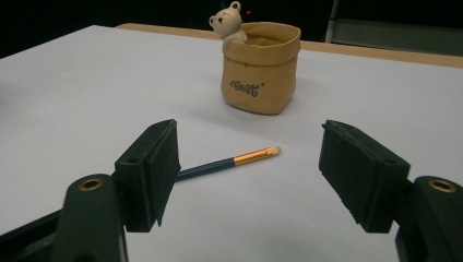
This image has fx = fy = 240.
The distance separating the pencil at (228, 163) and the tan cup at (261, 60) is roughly 9.8 cm.
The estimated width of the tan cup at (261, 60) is 7.3 cm.
